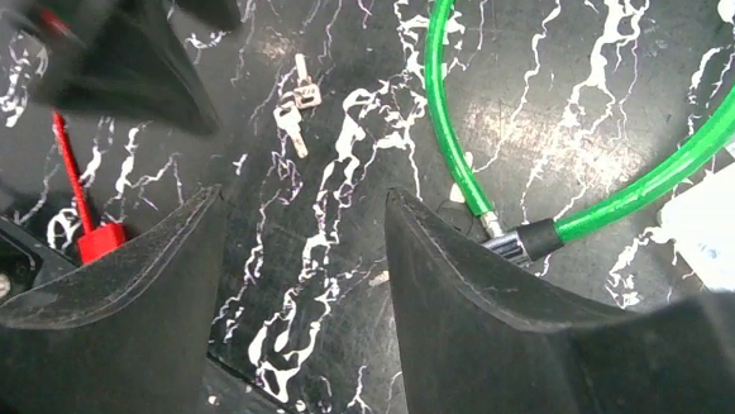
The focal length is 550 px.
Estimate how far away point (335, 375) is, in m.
0.357
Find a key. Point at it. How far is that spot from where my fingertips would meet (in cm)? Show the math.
Where the fingertips would meet: pixel (302, 198), depth ≈ 14.9 cm
Key: pixel (287, 117), depth ≈ 39.7 cm
Forward = object depth - fingertip depth = 39.7 - 14.9 = 24.8 cm
Right of the fingertips ≈ -1.4 cm
Down from the fingertips ≈ -2.7 cm
Straight-line distance = √(forward² + right² + down²) = √(24.8² + (-1.4)² + (-2.7)²) = 25.0 cm
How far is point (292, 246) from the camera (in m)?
0.381
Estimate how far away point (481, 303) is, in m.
0.073
